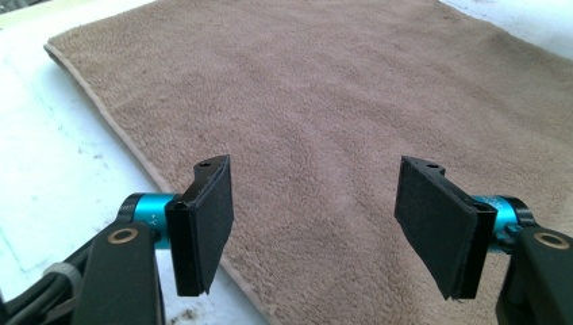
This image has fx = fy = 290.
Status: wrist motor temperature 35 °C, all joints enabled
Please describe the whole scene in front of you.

A brown, fuzzy towel lies mostly flat on a white surface that has some dark marks on it. Your two black gripper fingers, with shiny blue parts behind them, come in from the left and right and are held apart with nothing between them.

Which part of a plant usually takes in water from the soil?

The roots

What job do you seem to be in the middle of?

Probably handling or folding a towel

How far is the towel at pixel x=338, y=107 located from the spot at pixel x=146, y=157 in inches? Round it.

Approx. 6 inches

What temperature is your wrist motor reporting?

35 °C

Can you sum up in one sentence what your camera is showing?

A brown towel is spread over a white surface, with two black gripper fingers in front of it.

